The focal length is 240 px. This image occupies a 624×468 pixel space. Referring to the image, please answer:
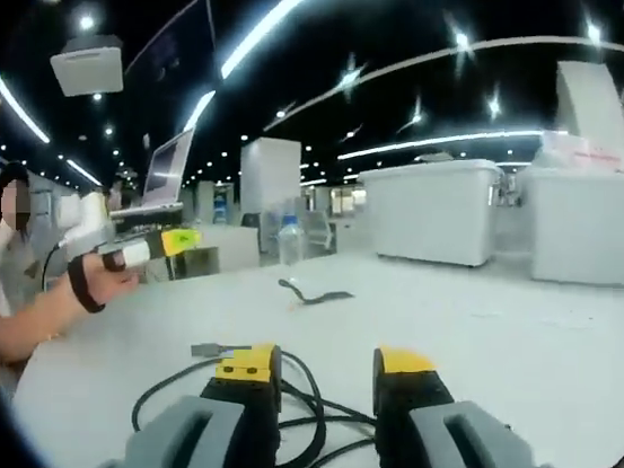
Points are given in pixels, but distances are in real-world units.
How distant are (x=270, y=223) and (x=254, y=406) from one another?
456.9 cm

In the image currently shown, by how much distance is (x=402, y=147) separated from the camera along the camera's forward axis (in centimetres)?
449.9

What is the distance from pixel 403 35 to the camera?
73.31 inches

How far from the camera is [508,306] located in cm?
27.2

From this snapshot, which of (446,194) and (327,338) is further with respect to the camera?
(446,194)

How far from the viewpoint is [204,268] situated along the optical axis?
6.085 ft

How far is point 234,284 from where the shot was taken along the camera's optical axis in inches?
19.16

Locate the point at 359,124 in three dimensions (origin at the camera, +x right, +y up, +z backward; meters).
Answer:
(0.944, 2.271, -4.509)

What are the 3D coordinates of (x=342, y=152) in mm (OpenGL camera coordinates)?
(675, 1860, -5214)

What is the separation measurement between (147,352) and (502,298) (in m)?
0.531

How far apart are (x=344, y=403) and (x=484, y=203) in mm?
547

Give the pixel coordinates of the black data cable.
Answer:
[321,414]

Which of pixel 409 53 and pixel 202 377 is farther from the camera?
pixel 409 53

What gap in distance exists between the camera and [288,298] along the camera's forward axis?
41.0 cm

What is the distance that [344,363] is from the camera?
21.0cm

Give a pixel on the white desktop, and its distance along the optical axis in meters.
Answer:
[504, 334], 0.203 meters

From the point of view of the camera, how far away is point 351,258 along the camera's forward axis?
0.745m

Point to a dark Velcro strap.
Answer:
(315,296)

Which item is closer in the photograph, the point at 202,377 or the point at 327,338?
the point at 202,377

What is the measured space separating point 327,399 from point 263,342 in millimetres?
119
